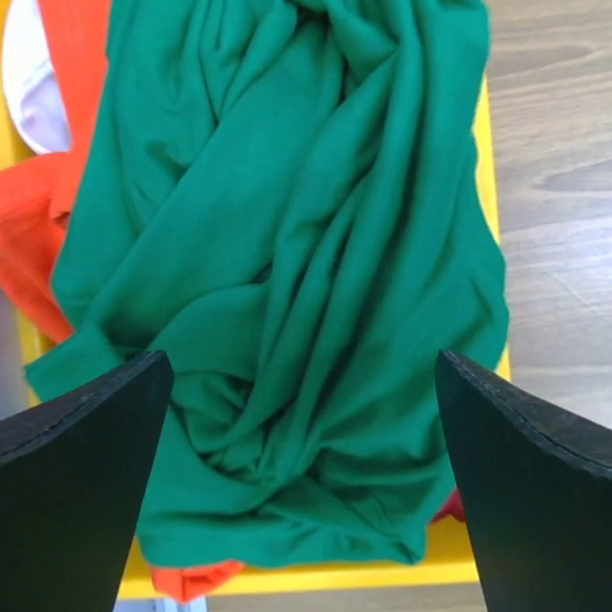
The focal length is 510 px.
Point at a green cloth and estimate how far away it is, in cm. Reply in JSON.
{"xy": [279, 228], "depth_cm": 18.0}
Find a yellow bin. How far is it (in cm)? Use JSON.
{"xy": [447, 565], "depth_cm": 25.9}
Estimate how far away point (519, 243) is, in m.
0.300
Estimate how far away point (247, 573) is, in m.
0.266
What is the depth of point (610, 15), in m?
0.286
